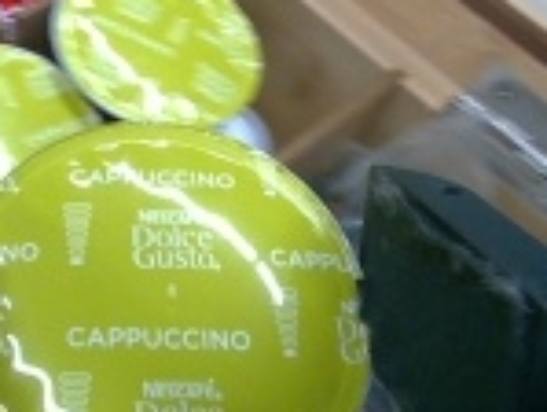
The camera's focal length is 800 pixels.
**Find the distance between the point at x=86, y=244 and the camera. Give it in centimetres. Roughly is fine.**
The point at x=86, y=244 sits about 9 cm away.

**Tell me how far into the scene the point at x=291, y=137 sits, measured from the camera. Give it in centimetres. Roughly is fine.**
Around 24 cm.

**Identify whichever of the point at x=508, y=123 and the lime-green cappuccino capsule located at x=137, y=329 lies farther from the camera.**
The farther one is the point at x=508, y=123.

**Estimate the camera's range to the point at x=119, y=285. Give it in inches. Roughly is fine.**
I'd say 3 in.

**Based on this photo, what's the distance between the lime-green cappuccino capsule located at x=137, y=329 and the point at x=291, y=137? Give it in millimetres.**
It comes to 163 mm.

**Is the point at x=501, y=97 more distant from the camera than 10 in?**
No

